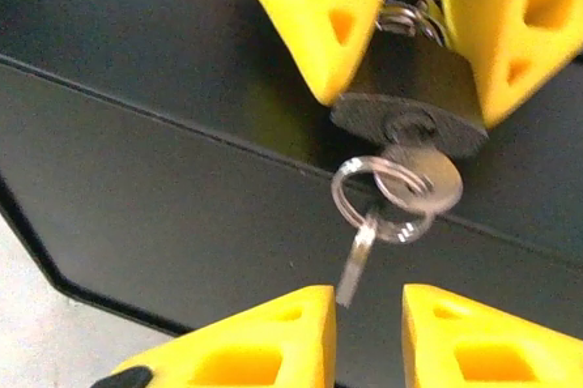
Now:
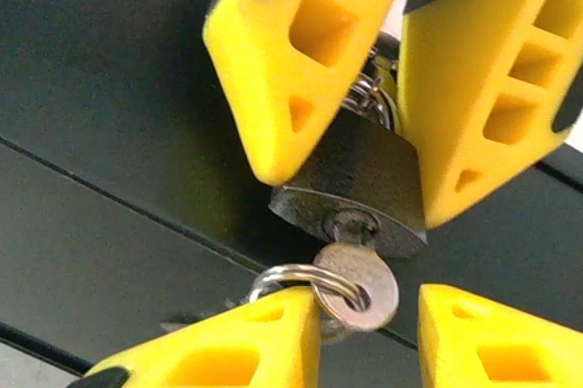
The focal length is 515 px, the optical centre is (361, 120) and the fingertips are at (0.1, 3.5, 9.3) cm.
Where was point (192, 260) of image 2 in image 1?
[272, 188]
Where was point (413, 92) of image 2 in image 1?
[457, 9]
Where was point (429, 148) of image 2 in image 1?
[478, 53]
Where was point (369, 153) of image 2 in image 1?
[420, 62]
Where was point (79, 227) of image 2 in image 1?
[176, 181]
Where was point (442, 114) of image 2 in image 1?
[483, 17]
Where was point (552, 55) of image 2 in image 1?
out of view
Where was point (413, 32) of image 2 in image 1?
out of view
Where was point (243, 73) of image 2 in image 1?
[285, 0]
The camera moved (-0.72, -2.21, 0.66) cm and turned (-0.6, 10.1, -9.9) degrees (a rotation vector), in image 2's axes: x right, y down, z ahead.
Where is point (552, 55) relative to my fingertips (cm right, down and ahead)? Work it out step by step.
Same point in image 1: out of view, so can't triangulate
Estimated depth ~ 10.6 cm
Right of the camera = (x - centre x) * depth / focal length = (552 - 361) * 10.6 / 515 = 3.9 cm
Down from the camera = (y - centre y) * depth / focal length = (55 - 120) * 10.6 / 515 = -1.3 cm
From the fingertips = (right, down, depth) - fingertips = (3.9, -1.3, 10.6) - (0.1, 3.5, 9.3) = (3.8, -4.8, 1.3) cm
Is that point where the fingertips would close? no
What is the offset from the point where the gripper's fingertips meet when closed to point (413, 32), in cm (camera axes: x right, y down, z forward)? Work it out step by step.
Same point in image 1: out of view, so can't triangulate
Estimated depth ~ 14.0 cm
Right of the camera = (x - centre x) * depth / focal length = (413 - 361) * 14.0 / 515 = 1.4 cm
Down from the camera = (y - centre y) * depth / focal length = (32 - 120) * 14.0 / 515 = -2.4 cm
From the fingertips = (right, down, depth) - fingertips = (1.4, -2.4, 14.0) - (0.1, 3.5, 9.3) = (1.3, -5.9, 4.7) cm
Is that point where the fingertips would close? no
